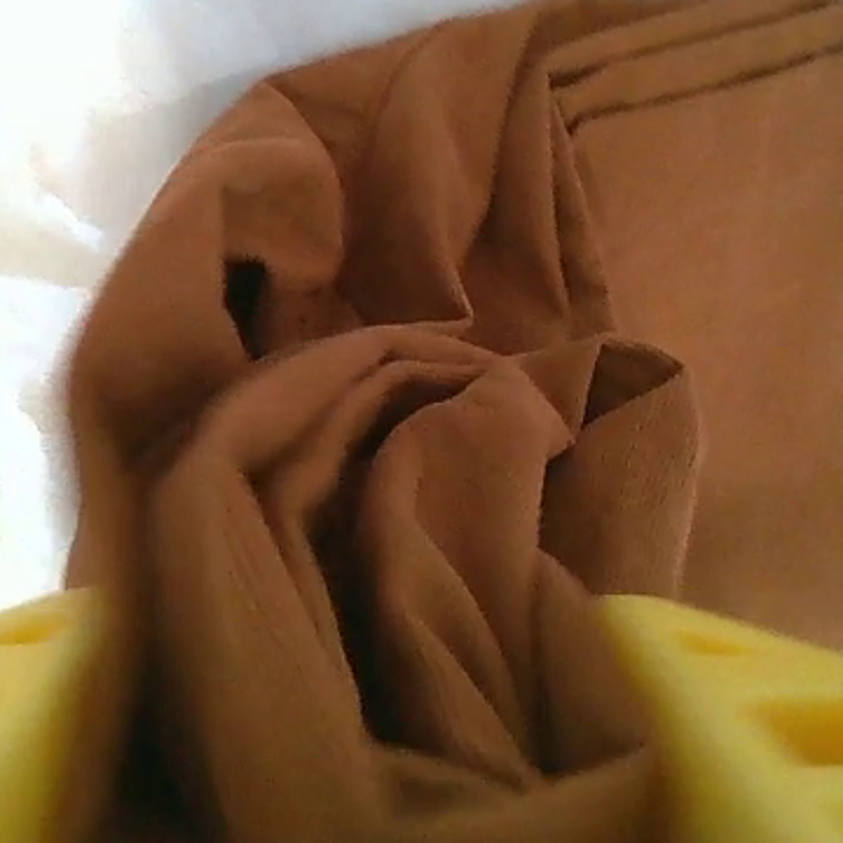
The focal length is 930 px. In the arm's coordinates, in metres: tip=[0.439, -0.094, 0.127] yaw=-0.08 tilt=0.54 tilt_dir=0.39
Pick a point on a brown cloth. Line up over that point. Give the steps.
Brown cloth: at (368, 289)
Going straight down, the gripper lands at: (369, 634)
Gap right in the picture ≈ 0.044 m
Gap up in the picture ≈ 0.017 m
Picture right, in the arm's axes = (cos(yaw), sin(yaw)) = (cos(-0.08), sin(-0.08)) = (0.997, -0.080)
Picture up, in the arm's axes = (-sin(yaw), cos(yaw)) = (0.080, 0.997)
Move = gap right × picture right + gap up × picture up = 0.044 × (0.997, -0.080) + 0.017 × (0.080, 0.997) = (0.045, 0.013) m
New position = tip + move = (0.439, -0.094) + (0.045, 0.013) = (0.484, -0.081) m
Distance to move = √(0.045² + 0.013²) = 0.047 m
Lined up before moving (within 0.02 m)? 0.047 ≥ 0.02, so no
